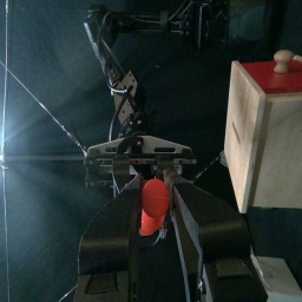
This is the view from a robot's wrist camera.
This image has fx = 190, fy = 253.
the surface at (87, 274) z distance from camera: 69mm
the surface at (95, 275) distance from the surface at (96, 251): 7mm
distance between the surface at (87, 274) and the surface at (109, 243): 11mm
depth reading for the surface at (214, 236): 71mm
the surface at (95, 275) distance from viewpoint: 69mm
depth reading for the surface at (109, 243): 70mm
